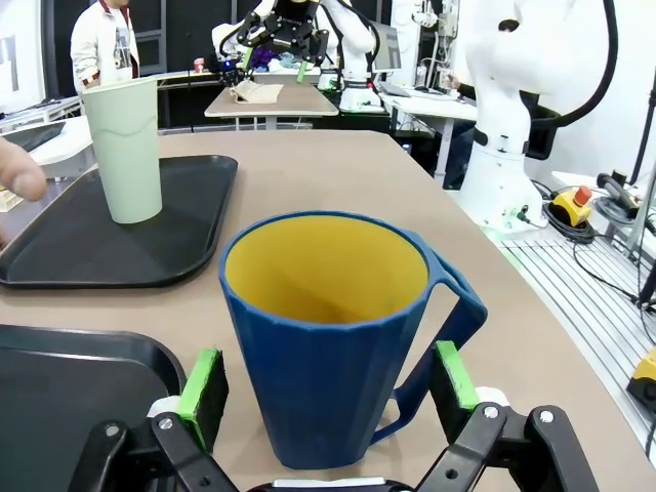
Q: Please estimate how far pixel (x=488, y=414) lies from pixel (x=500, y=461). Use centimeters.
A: 1.9 centimeters
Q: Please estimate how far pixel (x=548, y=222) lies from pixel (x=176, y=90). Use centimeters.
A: 421.1 centimeters
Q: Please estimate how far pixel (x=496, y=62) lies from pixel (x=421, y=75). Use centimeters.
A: 300.5 centimeters
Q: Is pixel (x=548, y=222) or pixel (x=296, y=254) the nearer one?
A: Pixel (x=296, y=254)
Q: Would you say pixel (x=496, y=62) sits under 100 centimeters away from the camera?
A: Yes
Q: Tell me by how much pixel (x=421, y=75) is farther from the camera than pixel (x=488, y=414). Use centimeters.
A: 312.0 centimeters
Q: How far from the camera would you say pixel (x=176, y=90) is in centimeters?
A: 380.5 centimeters
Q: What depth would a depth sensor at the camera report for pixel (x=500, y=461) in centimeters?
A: 8.9 centimeters
